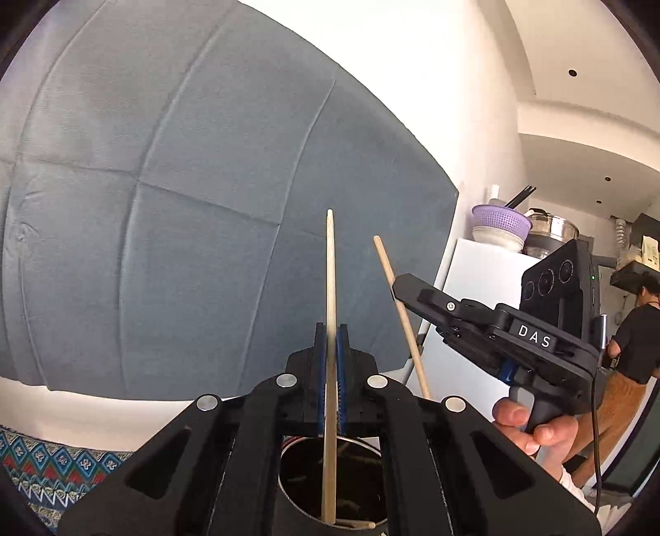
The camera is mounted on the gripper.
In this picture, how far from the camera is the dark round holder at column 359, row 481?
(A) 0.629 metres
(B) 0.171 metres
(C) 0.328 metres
B
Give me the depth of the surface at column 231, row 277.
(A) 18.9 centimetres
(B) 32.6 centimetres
B
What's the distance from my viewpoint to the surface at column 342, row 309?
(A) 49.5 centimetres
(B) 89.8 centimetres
A
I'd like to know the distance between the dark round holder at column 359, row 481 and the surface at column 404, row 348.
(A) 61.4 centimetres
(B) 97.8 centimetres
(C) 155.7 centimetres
A
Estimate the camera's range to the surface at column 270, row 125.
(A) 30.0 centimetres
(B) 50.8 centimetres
A
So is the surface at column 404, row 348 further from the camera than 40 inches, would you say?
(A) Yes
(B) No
B
